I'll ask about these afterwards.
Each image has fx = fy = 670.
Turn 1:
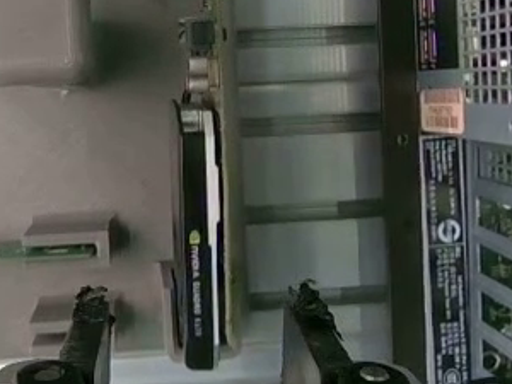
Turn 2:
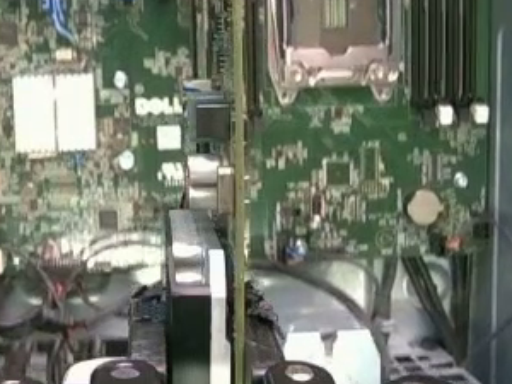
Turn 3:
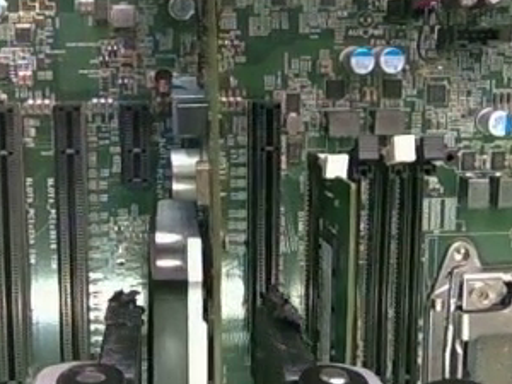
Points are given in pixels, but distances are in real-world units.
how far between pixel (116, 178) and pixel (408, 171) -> approx 9.3 cm
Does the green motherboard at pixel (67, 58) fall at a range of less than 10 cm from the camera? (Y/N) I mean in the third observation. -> N.
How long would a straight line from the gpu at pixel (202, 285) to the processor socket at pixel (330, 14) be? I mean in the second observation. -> Somewhere around 27.3 cm.
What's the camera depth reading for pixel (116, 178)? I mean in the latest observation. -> That's 21.3 cm.
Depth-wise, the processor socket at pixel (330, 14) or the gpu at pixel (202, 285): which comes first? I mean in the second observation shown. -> The gpu.
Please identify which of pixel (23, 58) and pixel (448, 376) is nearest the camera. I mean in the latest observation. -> Pixel (23, 58), it seems.
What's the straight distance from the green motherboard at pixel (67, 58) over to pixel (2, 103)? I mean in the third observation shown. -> About 2.5 cm apart.
